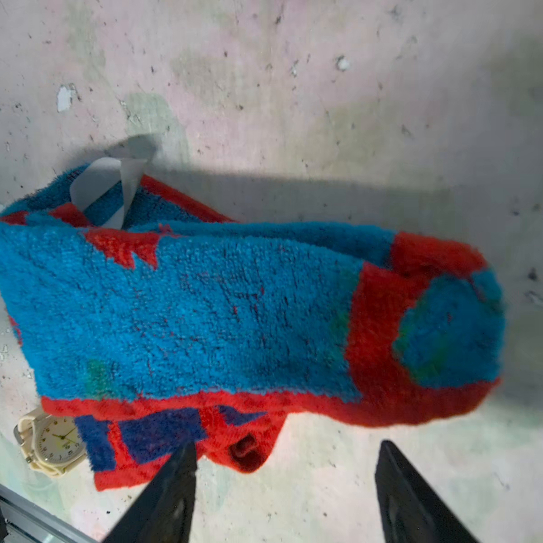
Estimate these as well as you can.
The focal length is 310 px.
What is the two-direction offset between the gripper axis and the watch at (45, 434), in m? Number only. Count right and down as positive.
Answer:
[-0.155, 0.086]
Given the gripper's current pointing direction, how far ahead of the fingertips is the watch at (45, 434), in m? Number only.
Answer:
0.074
